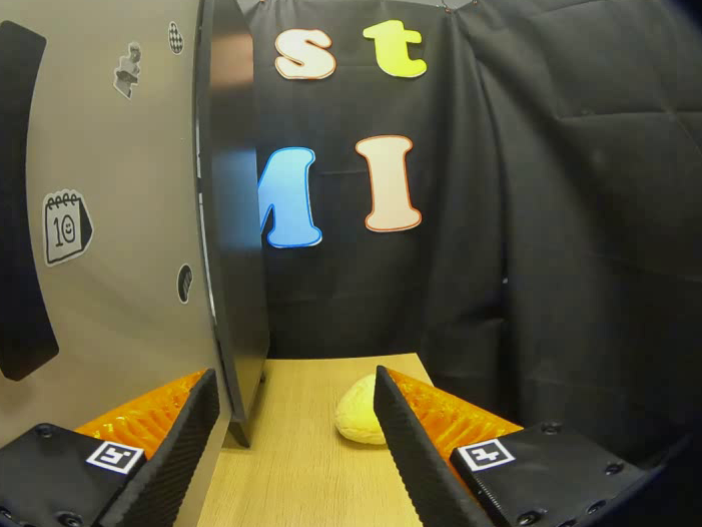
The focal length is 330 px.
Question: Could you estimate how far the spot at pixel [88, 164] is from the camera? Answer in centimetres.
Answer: 13.7

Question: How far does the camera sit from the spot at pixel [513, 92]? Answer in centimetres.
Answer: 67.2

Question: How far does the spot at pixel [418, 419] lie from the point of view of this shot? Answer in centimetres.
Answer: 10.0

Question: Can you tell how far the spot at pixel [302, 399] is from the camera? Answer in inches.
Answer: 24.1

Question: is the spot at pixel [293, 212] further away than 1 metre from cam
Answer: No

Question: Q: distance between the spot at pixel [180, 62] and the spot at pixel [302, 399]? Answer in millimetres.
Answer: 681

